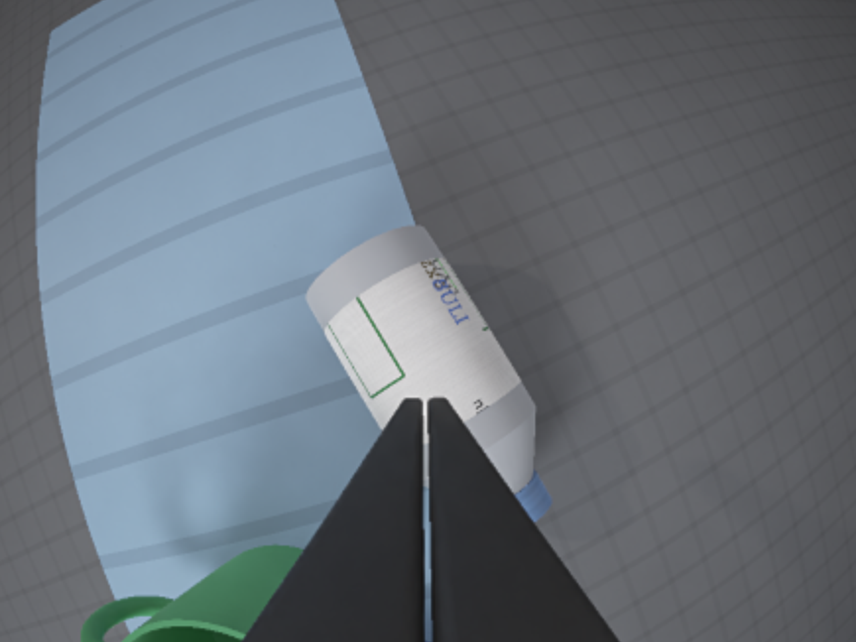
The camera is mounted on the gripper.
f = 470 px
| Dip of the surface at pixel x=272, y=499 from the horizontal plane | 0° |
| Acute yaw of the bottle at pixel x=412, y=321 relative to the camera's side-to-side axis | 59° |
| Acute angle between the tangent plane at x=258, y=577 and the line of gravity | 2° |
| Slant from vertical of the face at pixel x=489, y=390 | 64° |
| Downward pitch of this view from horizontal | 81° |
